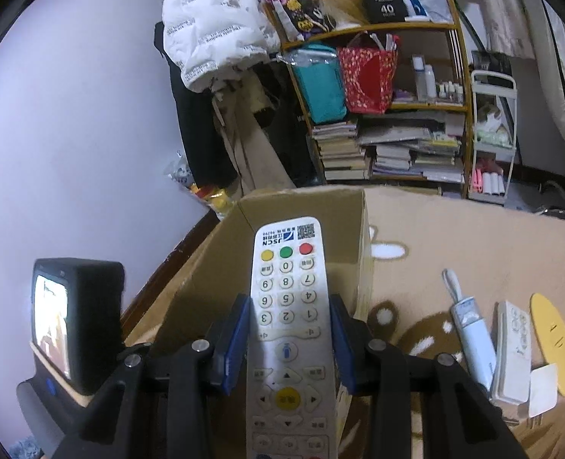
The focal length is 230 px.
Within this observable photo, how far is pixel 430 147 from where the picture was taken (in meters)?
0.752

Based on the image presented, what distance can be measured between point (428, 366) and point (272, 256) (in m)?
0.095

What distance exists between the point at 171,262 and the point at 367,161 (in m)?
1.045

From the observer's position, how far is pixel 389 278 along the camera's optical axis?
0.243 metres

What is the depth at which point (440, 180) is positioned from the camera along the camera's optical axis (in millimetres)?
800

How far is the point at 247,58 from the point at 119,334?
725mm

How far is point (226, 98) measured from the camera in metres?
0.796

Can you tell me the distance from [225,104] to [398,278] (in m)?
0.868

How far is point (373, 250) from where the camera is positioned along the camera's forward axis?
280mm

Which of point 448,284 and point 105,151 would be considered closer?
point 448,284

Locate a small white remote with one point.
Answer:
(513,349)

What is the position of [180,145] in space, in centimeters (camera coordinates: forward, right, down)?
(102.3, -49.8, -41.5)

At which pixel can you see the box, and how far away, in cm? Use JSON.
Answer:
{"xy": [300, 205], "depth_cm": 23.2}

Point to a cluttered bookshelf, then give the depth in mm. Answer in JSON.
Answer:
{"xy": [384, 140], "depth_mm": 823}

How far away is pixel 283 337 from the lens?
0.329 ft

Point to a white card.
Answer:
(542,389)

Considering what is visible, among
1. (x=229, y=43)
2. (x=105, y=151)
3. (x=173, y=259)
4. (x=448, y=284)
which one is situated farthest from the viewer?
(x=173, y=259)

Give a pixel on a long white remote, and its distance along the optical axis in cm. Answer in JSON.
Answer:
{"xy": [287, 330], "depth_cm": 10.1}

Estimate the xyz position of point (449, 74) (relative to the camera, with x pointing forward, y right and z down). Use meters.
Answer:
(0.633, 0.692, -0.667)

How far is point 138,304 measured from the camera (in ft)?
3.125

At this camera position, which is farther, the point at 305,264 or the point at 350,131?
the point at 350,131

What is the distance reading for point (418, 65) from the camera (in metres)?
0.587
